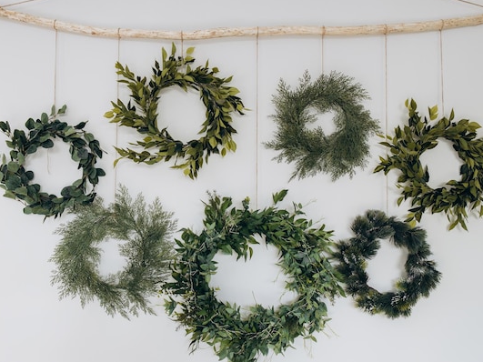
Input: Depth of the wooden hanging rod @ [254, 30] from the viewer, in meters? Leave out the unit.
Output: 1.90
Input: What's the overall length of the twine rope @ [386, 108], in meters? Leave out the unit.
Output: 0.65
Input: distance from camera to the twine rope @ [386, 108], in meters? Leave out the unit.
Output: 1.92
